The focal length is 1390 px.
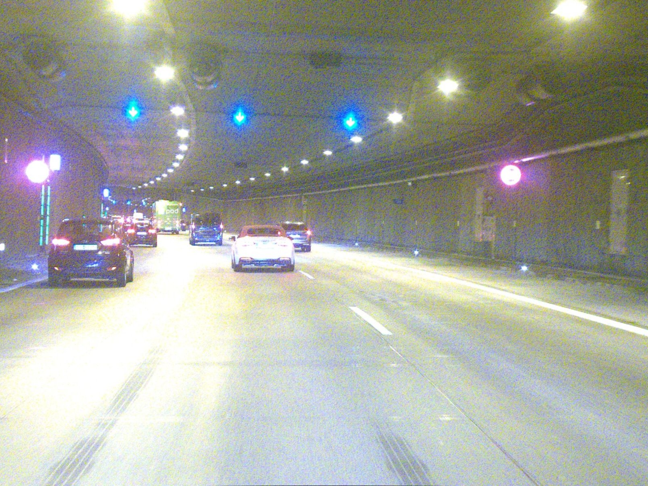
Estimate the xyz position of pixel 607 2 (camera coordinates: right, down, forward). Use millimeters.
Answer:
(4297, -3625, 21023)

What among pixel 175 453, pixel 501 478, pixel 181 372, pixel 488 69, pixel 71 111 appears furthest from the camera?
pixel 71 111

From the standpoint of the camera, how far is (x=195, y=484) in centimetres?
804

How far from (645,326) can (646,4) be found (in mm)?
4659

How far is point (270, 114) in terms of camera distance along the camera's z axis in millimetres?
45877

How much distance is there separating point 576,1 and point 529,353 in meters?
6.66

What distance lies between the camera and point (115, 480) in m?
8.08

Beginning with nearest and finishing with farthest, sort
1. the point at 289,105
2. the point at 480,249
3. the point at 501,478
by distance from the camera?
the point at 501,478, the point at 289,105, the point at 480,249

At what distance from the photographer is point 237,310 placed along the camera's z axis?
23.7 m

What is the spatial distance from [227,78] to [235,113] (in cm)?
1161

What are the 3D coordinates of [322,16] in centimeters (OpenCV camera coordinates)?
(-3, -390, 2403)

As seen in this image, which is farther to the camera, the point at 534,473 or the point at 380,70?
the point at 380,70

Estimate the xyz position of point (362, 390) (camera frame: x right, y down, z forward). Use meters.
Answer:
(0.35, 1.32, 12.53)

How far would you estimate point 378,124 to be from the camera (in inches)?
1906

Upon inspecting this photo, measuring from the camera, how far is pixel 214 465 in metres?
8.59

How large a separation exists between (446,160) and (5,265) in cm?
2642

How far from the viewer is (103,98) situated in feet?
143

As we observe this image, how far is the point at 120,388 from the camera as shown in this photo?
12.6 meters

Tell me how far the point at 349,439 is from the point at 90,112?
40727 mm

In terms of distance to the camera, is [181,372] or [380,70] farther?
[380,70]

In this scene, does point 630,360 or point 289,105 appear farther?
point 289,105

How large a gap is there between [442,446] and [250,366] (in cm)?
536

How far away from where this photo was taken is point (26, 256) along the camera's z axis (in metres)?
42.7
